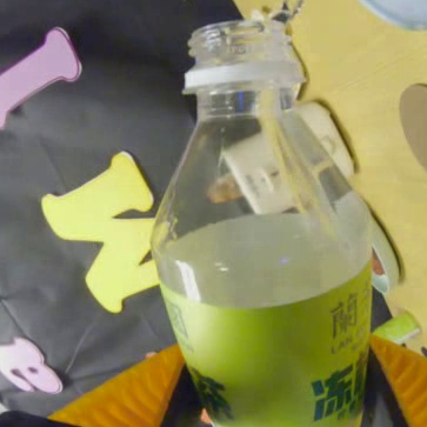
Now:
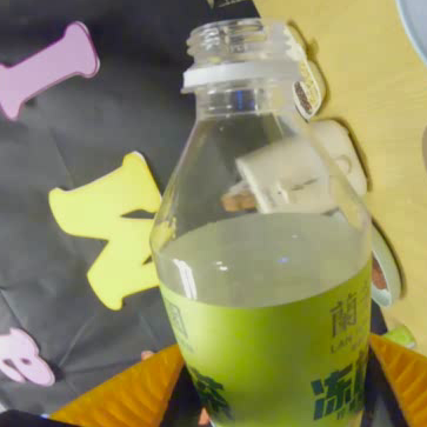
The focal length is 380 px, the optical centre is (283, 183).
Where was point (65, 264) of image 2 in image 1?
[62, 269]
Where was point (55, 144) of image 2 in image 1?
[44, 150]
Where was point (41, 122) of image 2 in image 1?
[28, 130]
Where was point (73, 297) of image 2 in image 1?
[73, 302]
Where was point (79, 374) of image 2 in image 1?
[85, 380]
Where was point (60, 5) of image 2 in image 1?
[39, 12]
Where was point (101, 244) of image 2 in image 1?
[97, 246]
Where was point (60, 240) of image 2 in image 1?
[56, 246]
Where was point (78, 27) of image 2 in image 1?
[58, 33]
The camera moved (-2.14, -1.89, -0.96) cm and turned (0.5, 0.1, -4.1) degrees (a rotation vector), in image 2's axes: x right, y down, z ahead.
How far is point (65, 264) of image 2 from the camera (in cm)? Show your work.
Match in image 1: (62, 269)
Lens distortion: too large to triangulate
Depth ≈ 77.7 cm
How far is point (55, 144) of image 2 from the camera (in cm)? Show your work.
Match in image 1: (44, 150)
Lens distortion: too large to triangulate
Depth ≈ 73.6 cm
